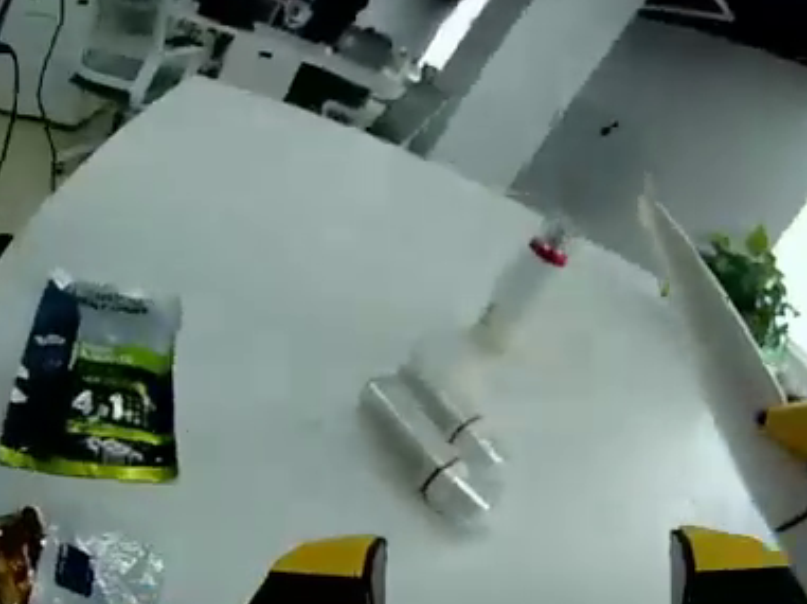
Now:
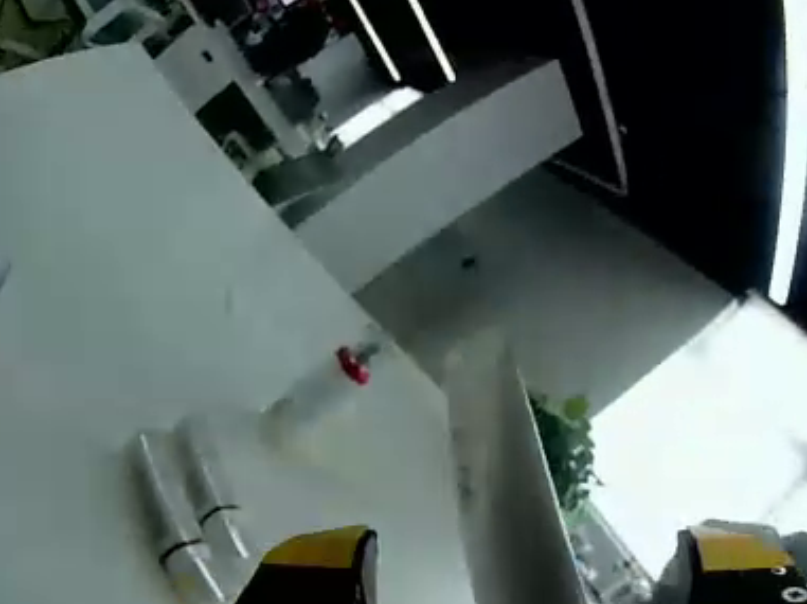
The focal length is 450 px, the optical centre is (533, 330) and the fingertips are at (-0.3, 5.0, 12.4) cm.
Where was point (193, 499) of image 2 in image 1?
[439, 422]
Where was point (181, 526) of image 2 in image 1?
[433, 453]
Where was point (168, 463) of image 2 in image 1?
[405, 398]
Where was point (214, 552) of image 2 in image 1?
[471, 466]
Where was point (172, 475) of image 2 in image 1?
[413, 408]
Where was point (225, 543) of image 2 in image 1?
[478, 455]
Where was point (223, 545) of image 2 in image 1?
[477, 458]
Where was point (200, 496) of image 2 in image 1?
[444, 418]
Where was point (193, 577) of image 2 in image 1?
[456, 497]
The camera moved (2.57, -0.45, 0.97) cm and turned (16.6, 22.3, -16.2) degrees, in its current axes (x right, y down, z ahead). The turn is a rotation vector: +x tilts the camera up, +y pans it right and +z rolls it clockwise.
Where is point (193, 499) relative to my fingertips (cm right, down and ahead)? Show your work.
Match in image 1: (439, 422)
Lens distortion: too large to triangulate
Depth ≈ 22.8 cm
Right of the camera ≈ -23.4 cm
Down from the camera ≈ 11.6 cm
Offset = (right, down, depth) − fingertips = (-23.4, 11.6, 22.8) − (-0.3, 5.0, 12.4) = (-23.1, 6.6, 10.4) cm
Between the fingers? no
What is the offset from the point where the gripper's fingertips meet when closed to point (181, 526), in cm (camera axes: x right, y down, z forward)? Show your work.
Match in image 1: (433, 453)
Lens distortion: too large to triangulate
Depth ≈ 18.8 cm
Right of the camera ≈ -21.1 cm
Down from the camera ≈ 11.8 cm
Offset = (right, down, depth) − fingertips = (-21.1, 11.8, 18.8) − (-0.3, 5.0, 12.4) = (-20.8, 6.8, 6.4) cm
Between the fingers? no
